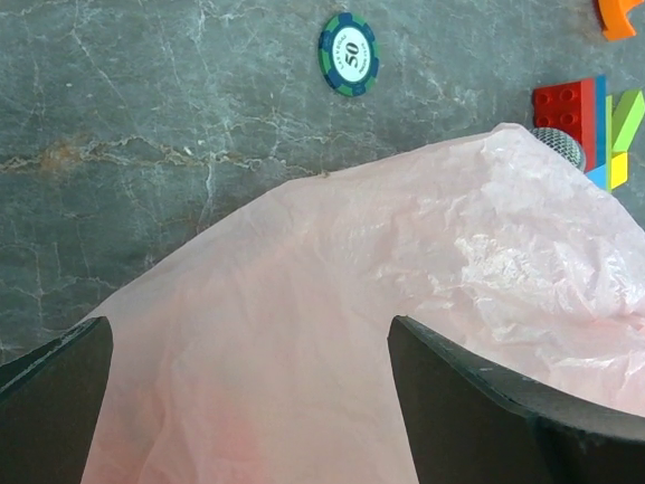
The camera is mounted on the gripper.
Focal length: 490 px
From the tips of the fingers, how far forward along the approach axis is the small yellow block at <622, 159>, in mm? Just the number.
237
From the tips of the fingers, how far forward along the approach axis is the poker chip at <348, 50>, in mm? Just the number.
158
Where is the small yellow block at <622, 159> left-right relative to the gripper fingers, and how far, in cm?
30.2 right
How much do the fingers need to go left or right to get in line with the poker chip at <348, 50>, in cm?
4.9 right
